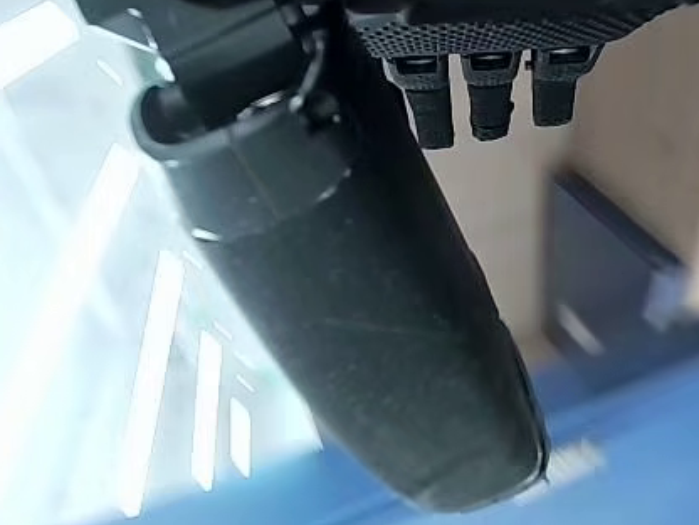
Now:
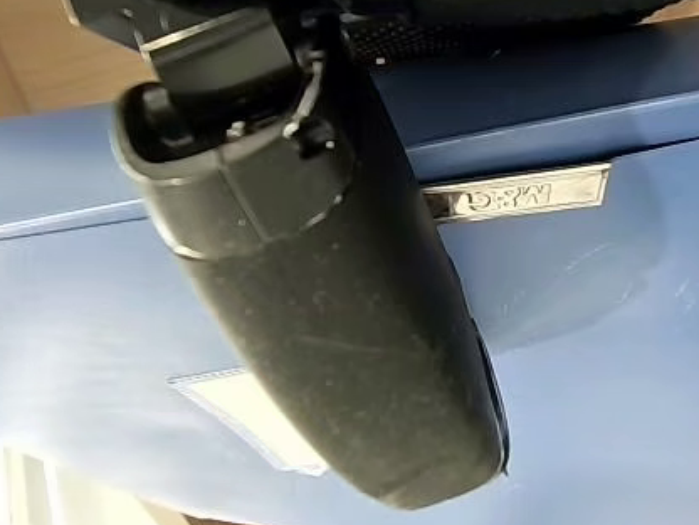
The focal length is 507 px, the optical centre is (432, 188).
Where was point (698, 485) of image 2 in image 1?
out of view
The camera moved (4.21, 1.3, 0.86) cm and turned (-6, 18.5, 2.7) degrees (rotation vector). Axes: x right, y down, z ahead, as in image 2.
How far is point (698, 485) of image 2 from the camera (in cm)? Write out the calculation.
In image 1: out of view, so can't triangulate
Depth ≈ 16.2 cm
